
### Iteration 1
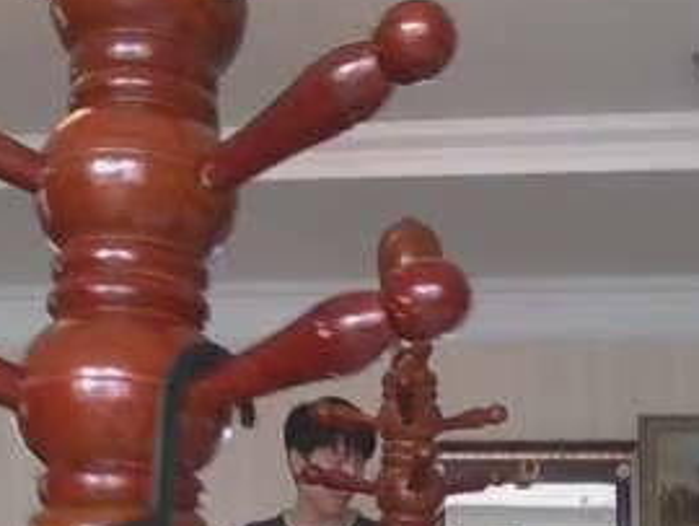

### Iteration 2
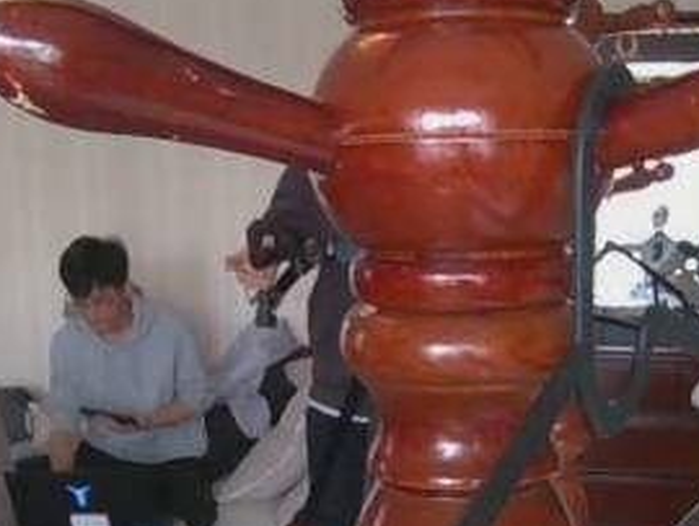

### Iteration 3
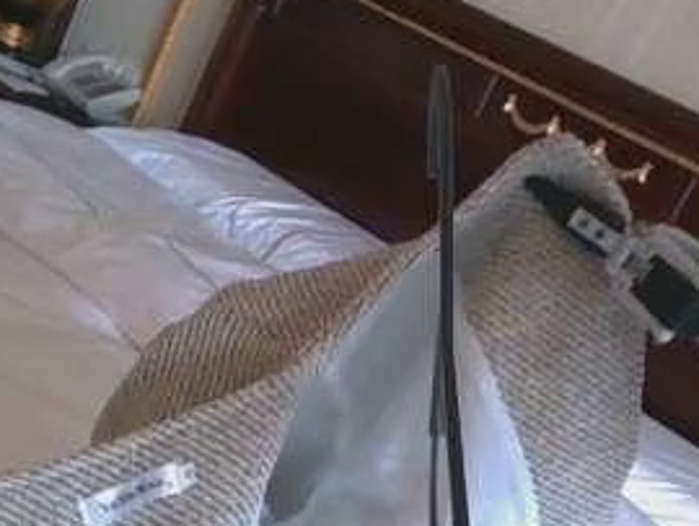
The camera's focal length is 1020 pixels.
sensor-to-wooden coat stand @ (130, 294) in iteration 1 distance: 0.4 m
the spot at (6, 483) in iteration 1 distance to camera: 3.9 m
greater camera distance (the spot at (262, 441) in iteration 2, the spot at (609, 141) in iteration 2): the spot at (262, 441) in iteration 2
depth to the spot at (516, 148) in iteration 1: 2.9 m
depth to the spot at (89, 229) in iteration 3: 1.4 m
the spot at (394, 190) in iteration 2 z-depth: 0.3 m
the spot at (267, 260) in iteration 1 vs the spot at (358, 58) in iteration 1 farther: the spot at (267, 260) in iteration 1
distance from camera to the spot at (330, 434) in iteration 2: 2.2 m
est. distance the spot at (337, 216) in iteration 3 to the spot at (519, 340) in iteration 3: 1.7 m
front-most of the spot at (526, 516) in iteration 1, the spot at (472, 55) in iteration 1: the spot at (472, 55) in iteration 1
